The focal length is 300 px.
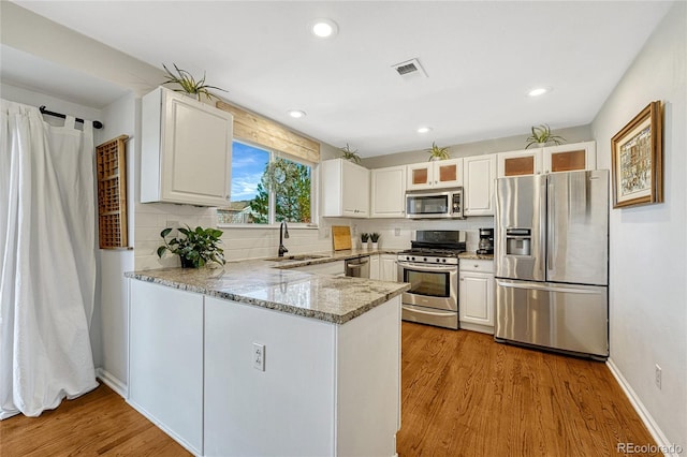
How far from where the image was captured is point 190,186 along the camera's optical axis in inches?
85.0

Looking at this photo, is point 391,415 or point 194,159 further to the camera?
point 194,159

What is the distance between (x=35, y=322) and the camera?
6.45 feet

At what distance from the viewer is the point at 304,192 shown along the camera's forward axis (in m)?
3.99

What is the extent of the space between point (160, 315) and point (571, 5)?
2945mm

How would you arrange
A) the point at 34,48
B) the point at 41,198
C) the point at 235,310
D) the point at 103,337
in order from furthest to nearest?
the point at 103,337, the point at 41,198, the point at 34,48, the point at 235,310

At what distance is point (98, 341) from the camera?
2.40 metres

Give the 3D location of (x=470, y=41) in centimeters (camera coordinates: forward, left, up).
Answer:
(191, -82, 121)

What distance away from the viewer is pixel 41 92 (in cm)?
209

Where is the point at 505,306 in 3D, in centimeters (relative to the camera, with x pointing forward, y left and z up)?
(319, -174, -84)

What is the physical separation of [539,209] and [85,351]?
4112 millimetres

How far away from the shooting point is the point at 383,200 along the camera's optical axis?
4.53 m

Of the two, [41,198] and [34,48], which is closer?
[34,48]

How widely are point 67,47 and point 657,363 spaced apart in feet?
13.2

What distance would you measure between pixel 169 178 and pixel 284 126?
1763 mm

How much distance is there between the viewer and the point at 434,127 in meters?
3.51

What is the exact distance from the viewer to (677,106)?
1.56 meters

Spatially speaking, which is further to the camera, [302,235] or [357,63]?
[302,235]

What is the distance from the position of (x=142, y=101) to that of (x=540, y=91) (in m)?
3.23

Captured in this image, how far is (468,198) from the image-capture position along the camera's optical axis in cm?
381

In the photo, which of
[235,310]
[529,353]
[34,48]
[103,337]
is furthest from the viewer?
[529,353]

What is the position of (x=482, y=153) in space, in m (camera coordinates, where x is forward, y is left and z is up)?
(3.98, -1.87, 1.00)

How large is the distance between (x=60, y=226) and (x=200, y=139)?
3.76 ft
